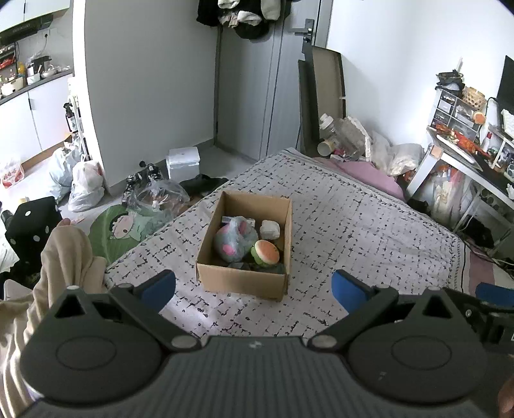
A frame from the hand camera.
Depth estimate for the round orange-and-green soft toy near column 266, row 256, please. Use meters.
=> roughly 0.429 m
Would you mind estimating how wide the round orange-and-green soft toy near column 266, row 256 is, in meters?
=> roughly 0.047 m
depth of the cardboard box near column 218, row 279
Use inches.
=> roughly 15.1 in
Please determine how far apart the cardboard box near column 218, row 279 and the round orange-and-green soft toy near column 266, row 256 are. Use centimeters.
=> roughly 9.9 cm
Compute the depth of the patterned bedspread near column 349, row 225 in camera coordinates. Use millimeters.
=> roughly 584 mm
